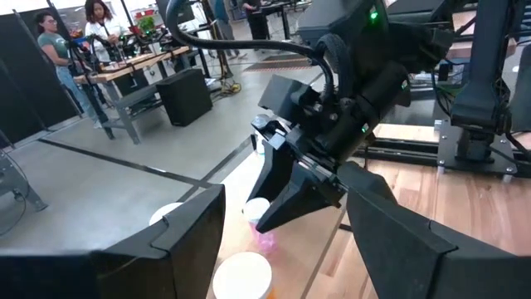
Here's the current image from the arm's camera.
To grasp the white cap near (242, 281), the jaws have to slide left.
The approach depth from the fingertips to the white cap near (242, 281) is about 6 centimeters.
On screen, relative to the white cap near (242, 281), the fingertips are higher.
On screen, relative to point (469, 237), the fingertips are higher.
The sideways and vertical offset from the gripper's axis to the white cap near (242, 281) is 3 centimeters left and 10 centimeters down.
